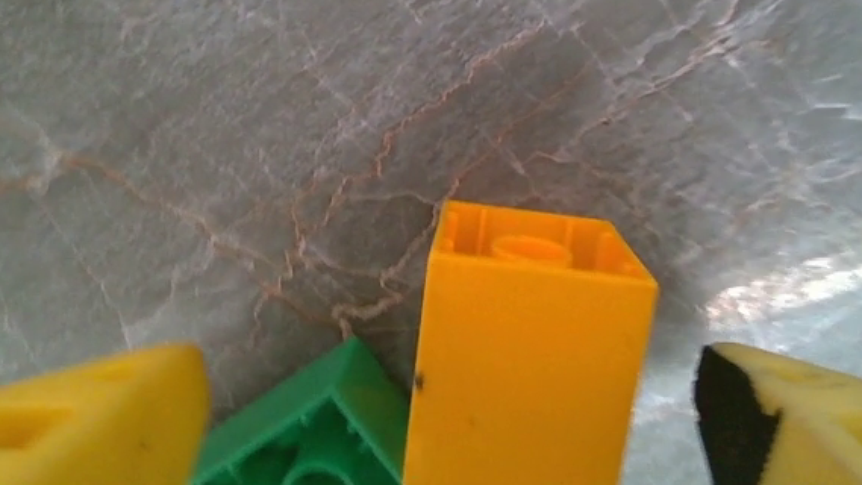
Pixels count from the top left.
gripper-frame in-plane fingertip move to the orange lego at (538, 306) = 0.5 inches to the right, then 0.7 inches up.
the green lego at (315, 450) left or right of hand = Left.
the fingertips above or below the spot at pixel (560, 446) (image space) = Above.
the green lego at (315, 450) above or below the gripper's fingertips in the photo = Below.
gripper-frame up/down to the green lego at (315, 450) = 0.7 inches down.
